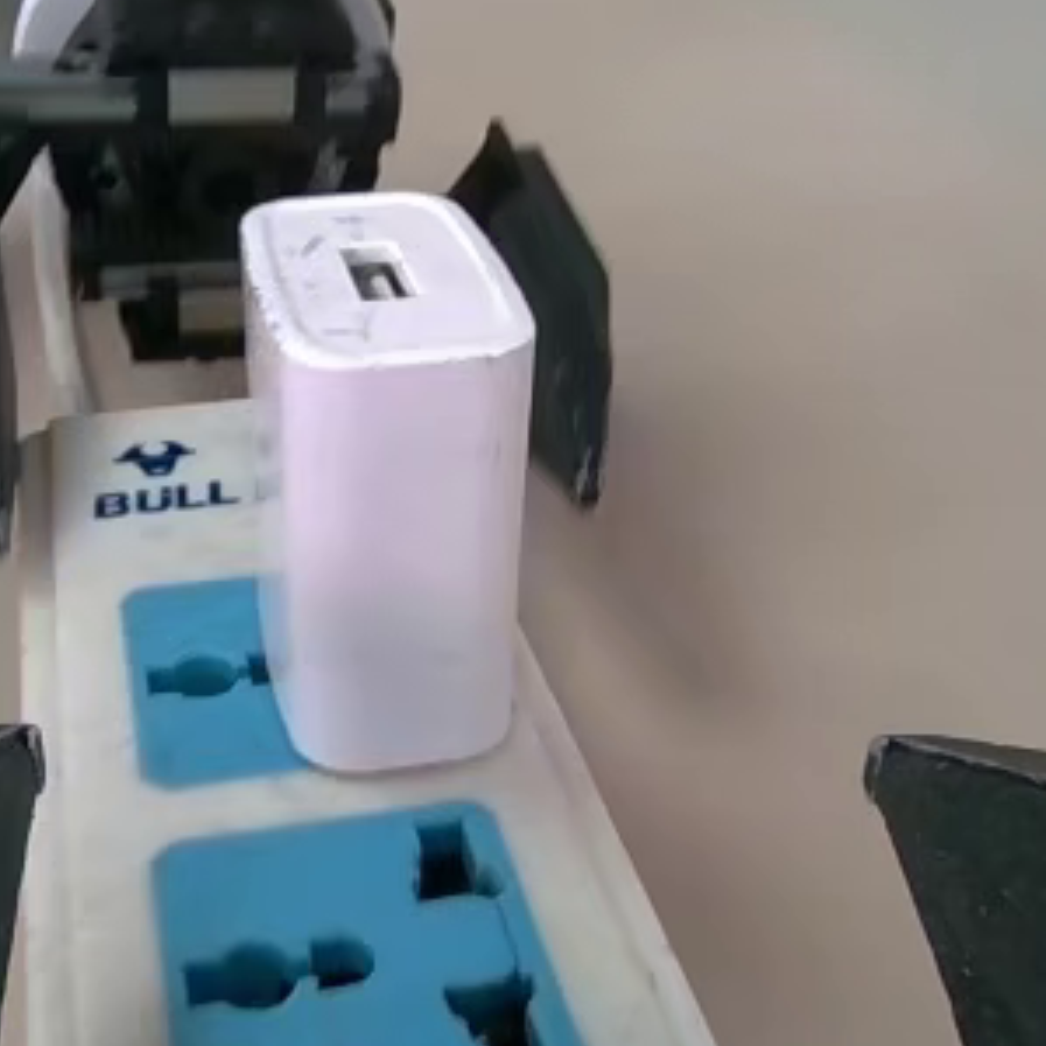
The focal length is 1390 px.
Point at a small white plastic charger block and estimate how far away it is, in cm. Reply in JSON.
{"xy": [390, 330], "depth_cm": 12.8}
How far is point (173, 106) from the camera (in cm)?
20.6
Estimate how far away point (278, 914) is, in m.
0.13
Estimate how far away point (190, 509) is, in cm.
18.2
